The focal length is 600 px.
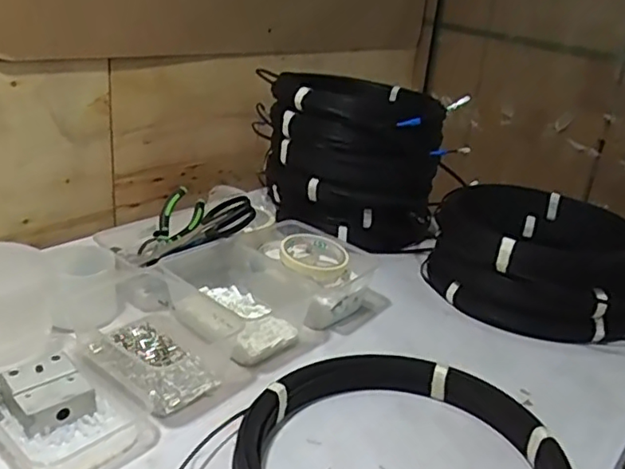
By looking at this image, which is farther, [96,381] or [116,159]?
[116,159]

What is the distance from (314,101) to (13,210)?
49.9cm

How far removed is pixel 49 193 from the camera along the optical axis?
3.230ft

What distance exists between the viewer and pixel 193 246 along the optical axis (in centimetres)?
78.8

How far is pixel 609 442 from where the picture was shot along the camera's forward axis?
0.579 m

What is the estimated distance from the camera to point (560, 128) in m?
1.447

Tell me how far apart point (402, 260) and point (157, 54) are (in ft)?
1.819

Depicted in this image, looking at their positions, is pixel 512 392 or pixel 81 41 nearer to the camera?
pixel 512 392

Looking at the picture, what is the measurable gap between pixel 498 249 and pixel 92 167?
0.682 m

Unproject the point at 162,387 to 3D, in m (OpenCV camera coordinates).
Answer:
(-0.150, 0.152, 0.602)

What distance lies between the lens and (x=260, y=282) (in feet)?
2.593

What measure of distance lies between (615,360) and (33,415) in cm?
64.4

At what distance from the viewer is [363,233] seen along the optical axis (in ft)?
3.046

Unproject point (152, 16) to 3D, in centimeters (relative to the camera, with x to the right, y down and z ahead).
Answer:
(-27.3, -37.3, 103.3)

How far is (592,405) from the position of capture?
0.652 meters

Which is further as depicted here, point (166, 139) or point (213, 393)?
point (166, 139)

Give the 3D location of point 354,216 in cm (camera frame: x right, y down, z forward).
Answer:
(6.4, -2.7, 92.2)

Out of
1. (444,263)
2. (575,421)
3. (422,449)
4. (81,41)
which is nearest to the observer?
(422,449)

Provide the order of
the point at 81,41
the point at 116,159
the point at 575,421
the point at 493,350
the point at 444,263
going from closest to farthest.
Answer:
the point at 575,421, the point at 493,350, the point at 444,263, the point at 81,41, the point at 116,159

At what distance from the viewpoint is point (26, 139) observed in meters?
0.925

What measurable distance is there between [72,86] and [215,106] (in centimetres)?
28.6

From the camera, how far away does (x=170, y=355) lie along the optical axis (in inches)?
25.95

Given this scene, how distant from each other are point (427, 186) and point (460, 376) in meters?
0.438
